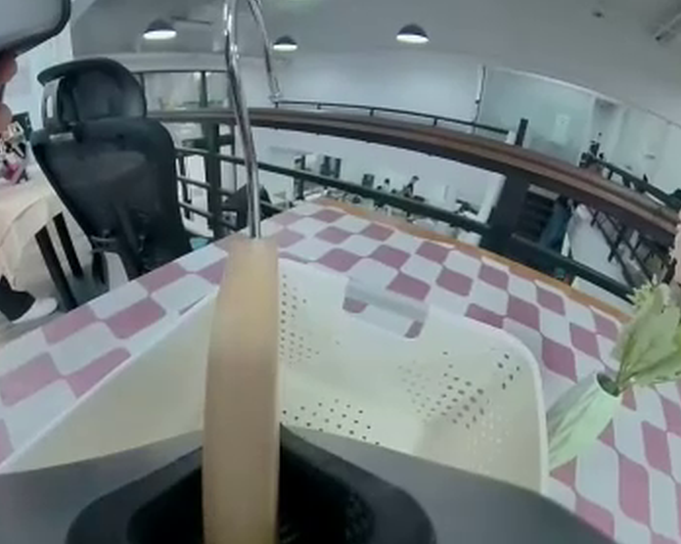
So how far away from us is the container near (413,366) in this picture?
271 millimetres
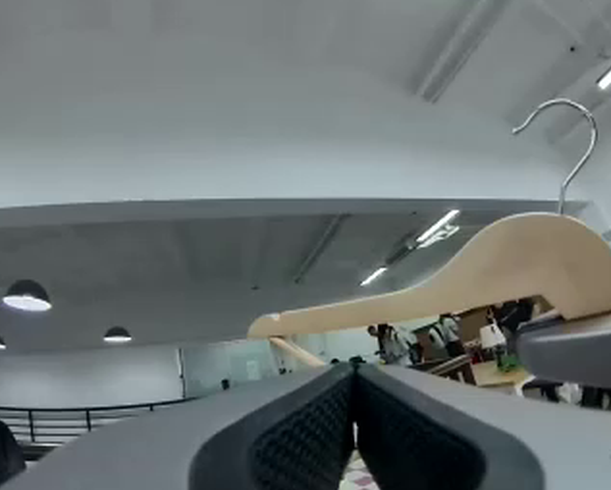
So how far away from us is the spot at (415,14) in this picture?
2073 millimetres
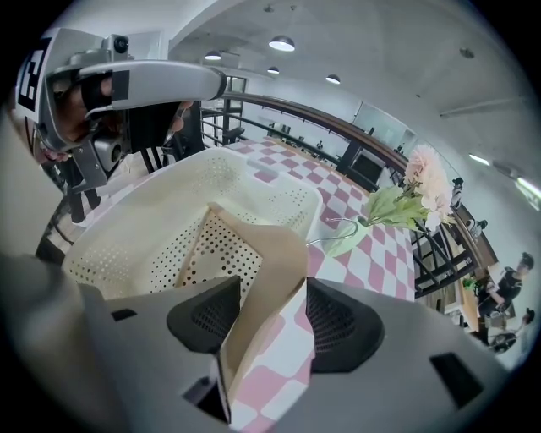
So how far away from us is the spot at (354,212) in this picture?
440 millimetres
